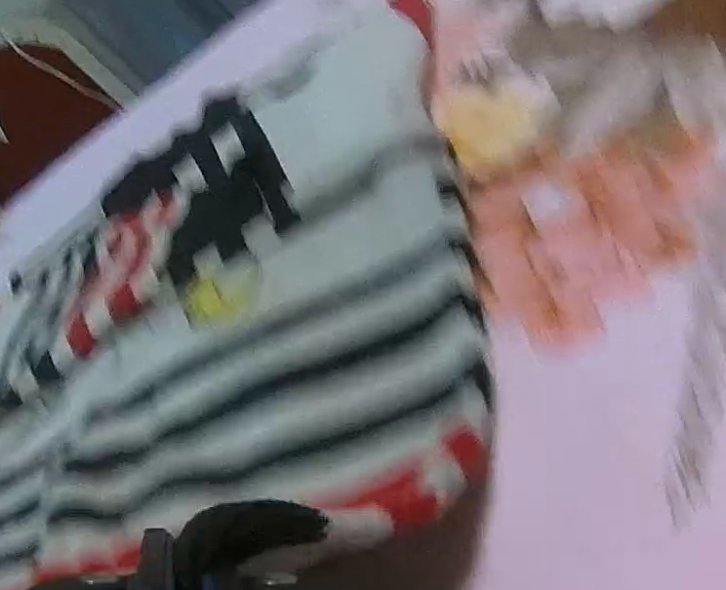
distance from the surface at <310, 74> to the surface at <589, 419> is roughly 370 millimeters
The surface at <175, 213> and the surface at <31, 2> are 1536 millimeters apart.
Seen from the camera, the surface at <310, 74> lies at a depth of 482 millimeters.
